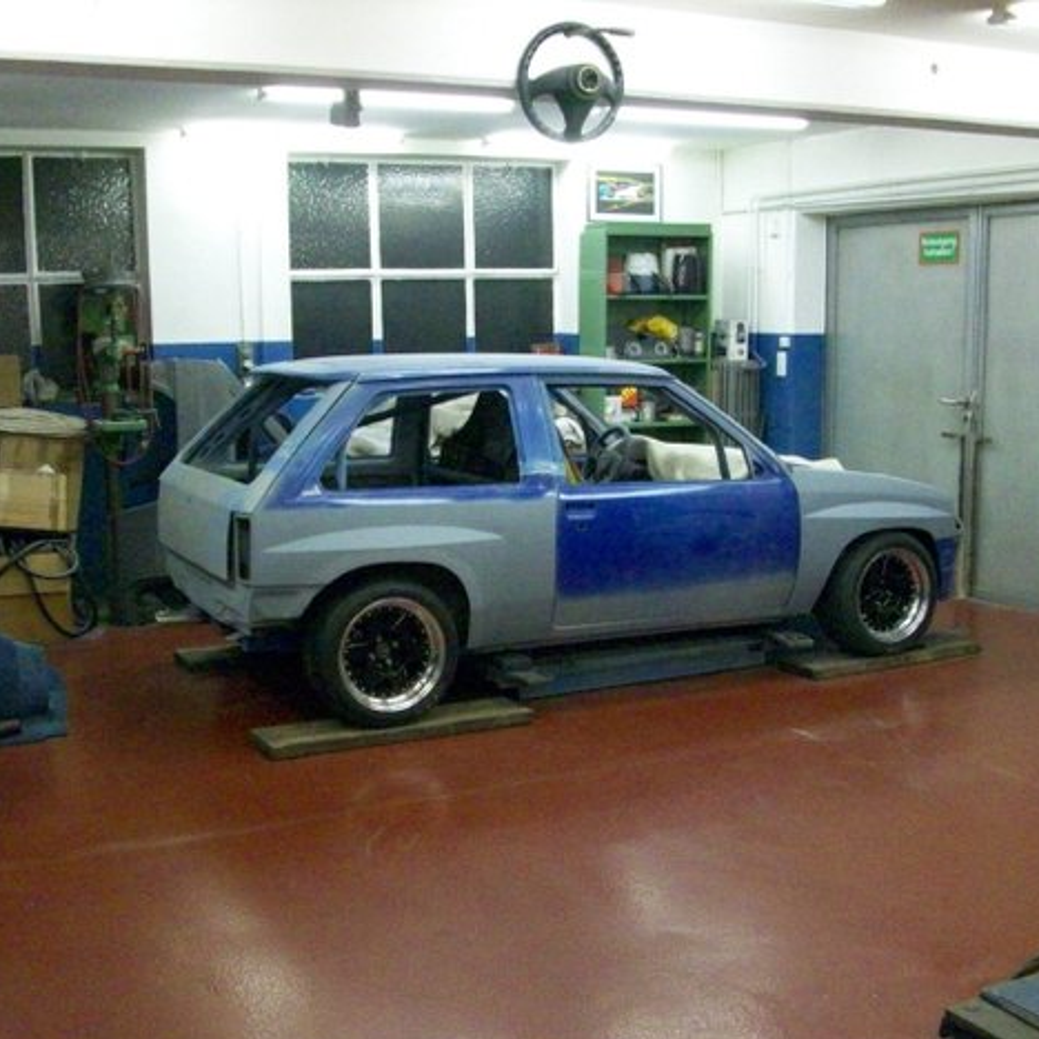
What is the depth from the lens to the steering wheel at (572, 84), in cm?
442.0
